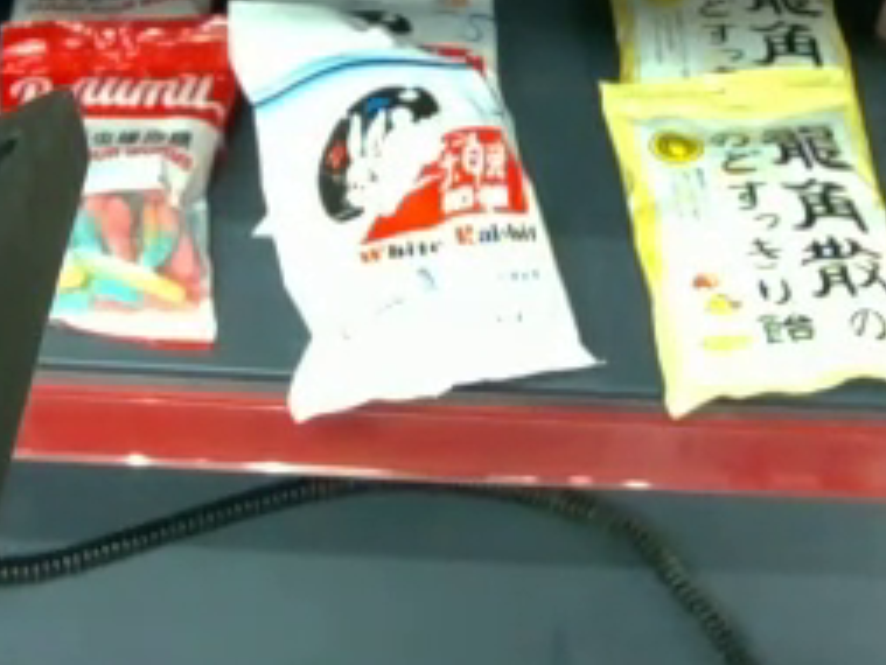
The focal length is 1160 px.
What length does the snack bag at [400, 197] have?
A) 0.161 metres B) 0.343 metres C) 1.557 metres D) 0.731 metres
A
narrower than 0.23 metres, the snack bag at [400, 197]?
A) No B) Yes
B
